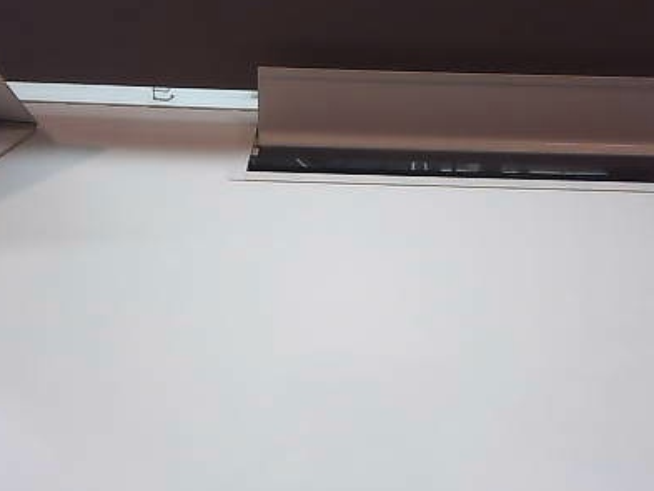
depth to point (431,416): 33.9 cm
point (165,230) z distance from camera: 48.4 cm
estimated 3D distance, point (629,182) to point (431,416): 31.4 cm
